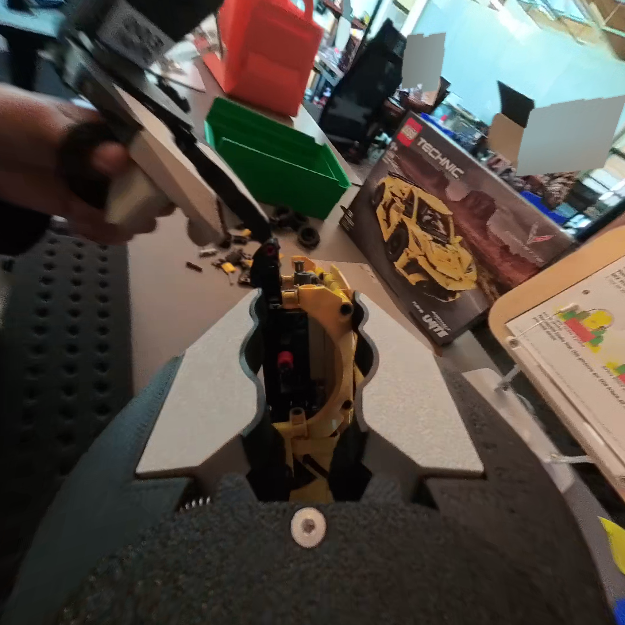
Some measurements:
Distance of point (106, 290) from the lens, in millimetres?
331
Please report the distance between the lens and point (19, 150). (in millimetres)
172
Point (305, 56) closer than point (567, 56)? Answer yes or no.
yes
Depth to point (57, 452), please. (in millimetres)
223
